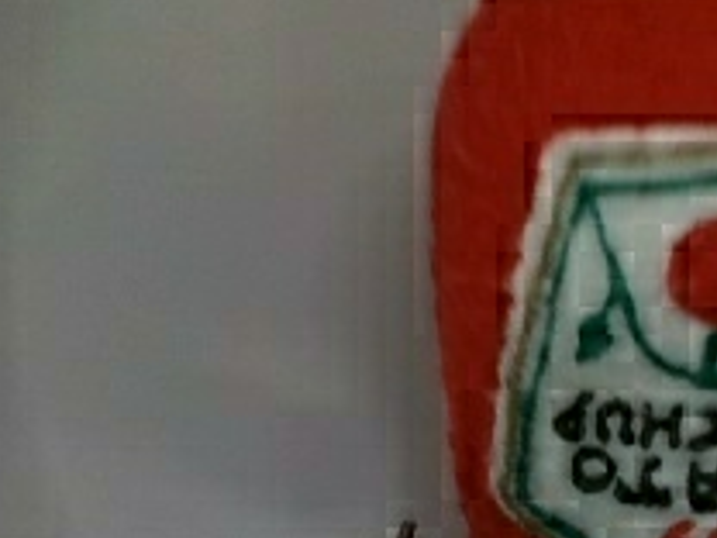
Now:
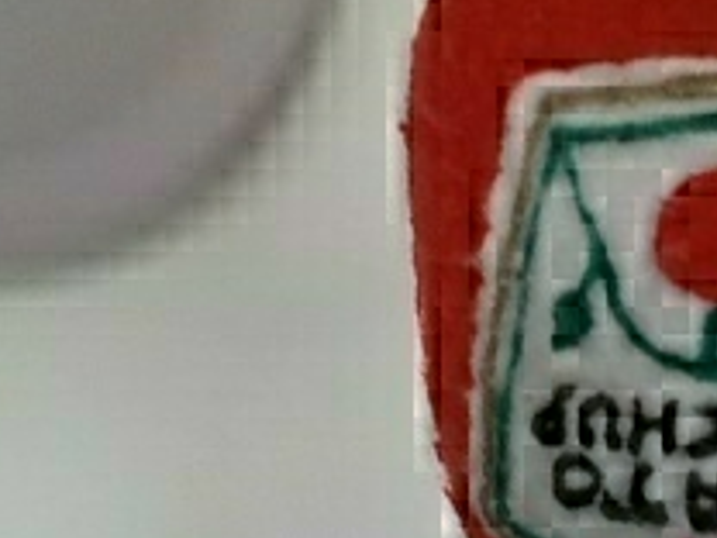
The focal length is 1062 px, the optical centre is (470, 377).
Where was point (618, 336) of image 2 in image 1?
moved
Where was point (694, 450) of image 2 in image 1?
moved
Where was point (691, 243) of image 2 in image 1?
moved
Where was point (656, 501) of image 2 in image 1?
moved
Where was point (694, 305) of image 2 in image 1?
moved
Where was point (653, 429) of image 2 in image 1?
moved
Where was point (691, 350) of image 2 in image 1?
moved
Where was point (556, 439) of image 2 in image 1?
moved
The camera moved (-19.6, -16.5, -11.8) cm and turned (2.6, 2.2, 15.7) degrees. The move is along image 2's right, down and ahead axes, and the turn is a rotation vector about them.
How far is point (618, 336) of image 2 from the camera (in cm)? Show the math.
Match in image 1: it moved, so can't triangulate
Depth ≈ 11.9 cm
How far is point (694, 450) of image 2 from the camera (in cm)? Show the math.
Match in image 1: it moved, so can't triangulate
Depth ≈ 12.0 cm
